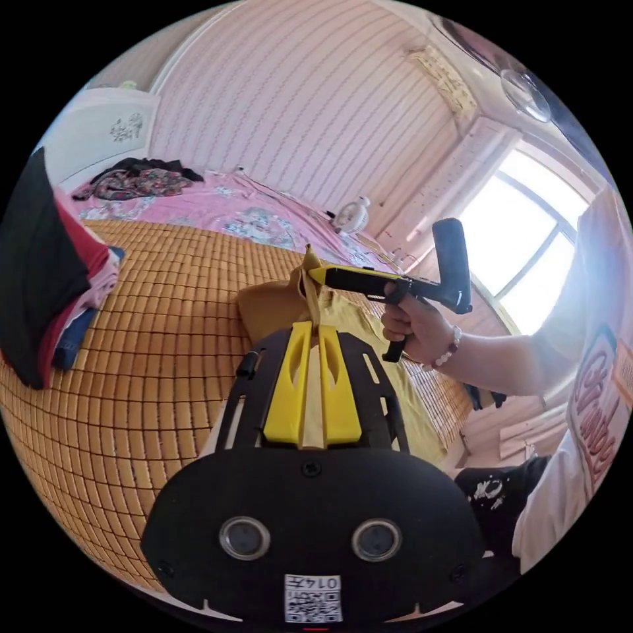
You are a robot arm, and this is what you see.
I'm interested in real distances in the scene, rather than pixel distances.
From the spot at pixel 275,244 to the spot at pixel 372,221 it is 166 cm.
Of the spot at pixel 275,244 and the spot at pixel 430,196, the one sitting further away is the spot at pixel 430,196.
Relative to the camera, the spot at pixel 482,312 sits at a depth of 123 cm.
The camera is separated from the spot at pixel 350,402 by 7 cm.
